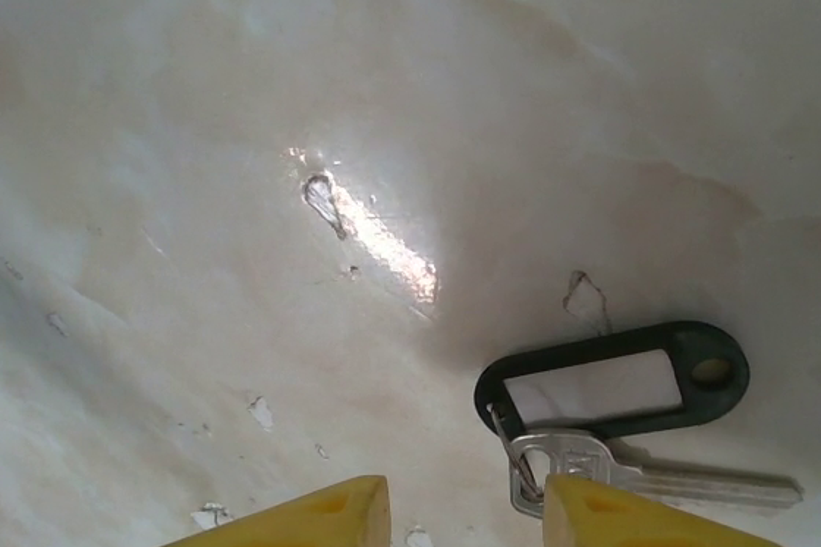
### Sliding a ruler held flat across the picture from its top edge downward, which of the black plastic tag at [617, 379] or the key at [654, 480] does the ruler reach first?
the black plastic tag

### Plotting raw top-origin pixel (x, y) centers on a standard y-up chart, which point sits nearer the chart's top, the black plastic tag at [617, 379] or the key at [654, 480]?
the key

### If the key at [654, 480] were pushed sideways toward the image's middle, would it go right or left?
left

